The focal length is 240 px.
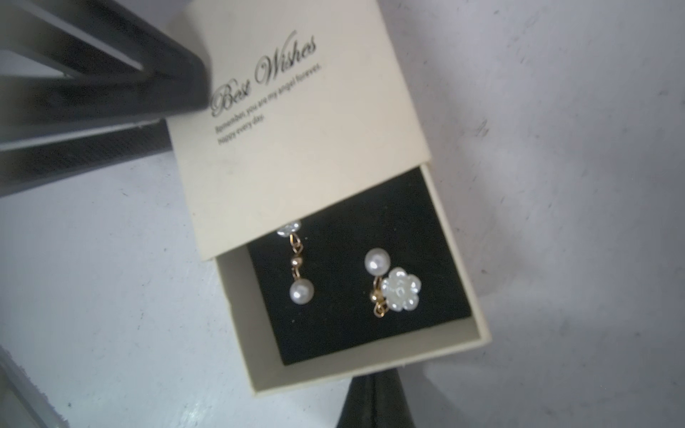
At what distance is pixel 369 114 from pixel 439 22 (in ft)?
0.17

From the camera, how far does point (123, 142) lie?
0.09 metres

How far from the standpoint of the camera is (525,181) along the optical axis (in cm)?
8.0

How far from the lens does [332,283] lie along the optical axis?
0.307ft

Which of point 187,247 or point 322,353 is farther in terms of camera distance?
point 187,247

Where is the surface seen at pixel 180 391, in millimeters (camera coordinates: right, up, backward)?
(-87, -85, -124)

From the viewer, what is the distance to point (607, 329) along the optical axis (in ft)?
0.24

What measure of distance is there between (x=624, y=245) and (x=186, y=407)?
0.19m

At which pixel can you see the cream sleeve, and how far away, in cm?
(296, 141), 7.6 cm

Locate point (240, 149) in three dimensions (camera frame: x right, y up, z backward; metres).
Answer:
(-0.037, 0.021, -0.082)

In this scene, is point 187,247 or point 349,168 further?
point 187,247

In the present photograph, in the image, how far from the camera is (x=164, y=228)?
0.13 metres

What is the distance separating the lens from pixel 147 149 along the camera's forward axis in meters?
0.10

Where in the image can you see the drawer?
(333, 365)

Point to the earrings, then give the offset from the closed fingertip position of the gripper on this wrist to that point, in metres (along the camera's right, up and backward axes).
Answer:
(393, 289), offset (0.011, 0.027, 0.011)

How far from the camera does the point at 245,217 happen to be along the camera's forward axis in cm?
8.1

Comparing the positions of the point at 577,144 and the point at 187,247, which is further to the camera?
the point at 187,247

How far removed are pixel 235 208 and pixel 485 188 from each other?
8.7 cm

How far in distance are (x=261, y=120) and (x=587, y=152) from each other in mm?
105

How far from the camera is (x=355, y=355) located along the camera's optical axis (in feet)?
0.28
